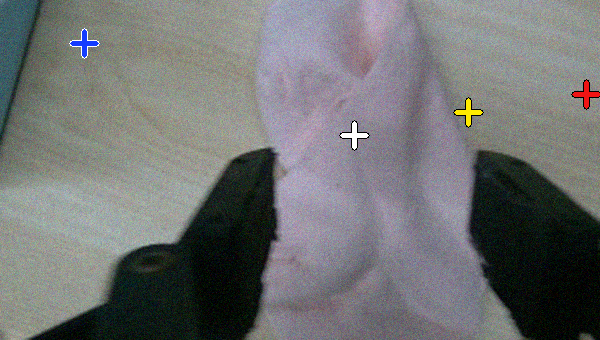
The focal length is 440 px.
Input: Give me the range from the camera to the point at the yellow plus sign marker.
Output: Approximately 5.9 in.
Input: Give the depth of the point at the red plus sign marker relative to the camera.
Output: Approximately 5.7 in.
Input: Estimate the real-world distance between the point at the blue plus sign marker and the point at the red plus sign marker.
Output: Approximately 7.2 in.
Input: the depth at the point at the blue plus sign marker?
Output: Approximately 6.7 in.
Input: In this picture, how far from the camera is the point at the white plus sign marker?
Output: Approximately 6.0 in.
